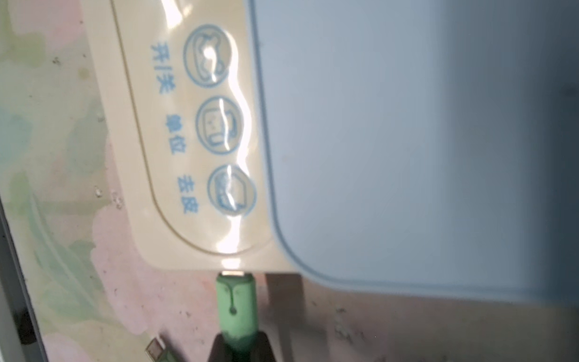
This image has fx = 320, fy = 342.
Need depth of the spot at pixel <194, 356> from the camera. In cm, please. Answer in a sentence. In this image, the depth of the spot at pixel <194, 356> is roughly 11.7 cm.
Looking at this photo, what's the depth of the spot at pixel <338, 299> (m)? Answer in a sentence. From the lens, the spot at pixel <338, 299> is about 0.100 m away.
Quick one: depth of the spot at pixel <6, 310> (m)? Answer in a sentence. Looking through the camera, the spot at pixel <6, 310> is about 0.146 m away.
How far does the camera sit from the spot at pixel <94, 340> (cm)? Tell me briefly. The depth of the spot at pixel <94, 340> is 12.6 cm.
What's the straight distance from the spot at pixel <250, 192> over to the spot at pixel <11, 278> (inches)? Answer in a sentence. A string stretched from the spot at pixel <250, 192> to the spot at pixel <11, 278> would measure 6.7 in.
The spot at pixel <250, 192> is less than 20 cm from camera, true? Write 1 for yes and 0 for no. 1
